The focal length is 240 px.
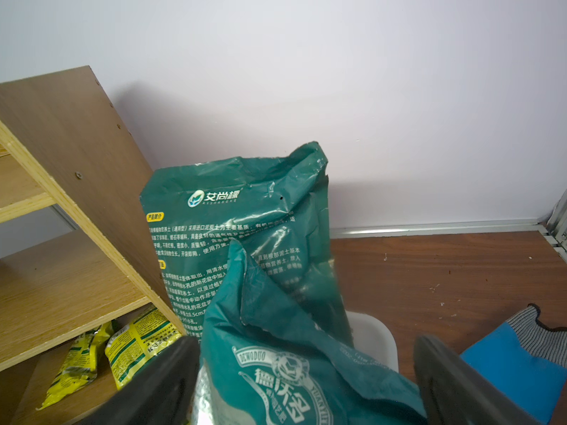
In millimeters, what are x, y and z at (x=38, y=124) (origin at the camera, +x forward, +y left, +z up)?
(217, 218, 73)

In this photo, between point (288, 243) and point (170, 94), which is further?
point (170, 94)

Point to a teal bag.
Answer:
[269,328]

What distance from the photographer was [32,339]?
0.302 meters

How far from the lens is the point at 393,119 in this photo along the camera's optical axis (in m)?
0.408

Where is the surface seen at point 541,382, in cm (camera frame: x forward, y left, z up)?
(29.0, -32.4, -19.9)

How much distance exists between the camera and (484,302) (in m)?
0.388

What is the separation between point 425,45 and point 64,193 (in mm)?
476

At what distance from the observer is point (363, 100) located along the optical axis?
0.397 m

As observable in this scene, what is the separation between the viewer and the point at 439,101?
38.1 centimetres

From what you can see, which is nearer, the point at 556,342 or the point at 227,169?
the point at 227,169

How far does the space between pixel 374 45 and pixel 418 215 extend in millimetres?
326

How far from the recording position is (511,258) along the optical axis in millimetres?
437

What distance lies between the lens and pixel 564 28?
30.8cm

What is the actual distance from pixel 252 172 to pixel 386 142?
317 millimetres

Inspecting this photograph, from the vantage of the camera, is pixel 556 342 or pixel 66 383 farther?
pixel 66 383

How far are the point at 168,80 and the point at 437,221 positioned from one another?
0.597 meters

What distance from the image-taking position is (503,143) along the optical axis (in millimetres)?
402
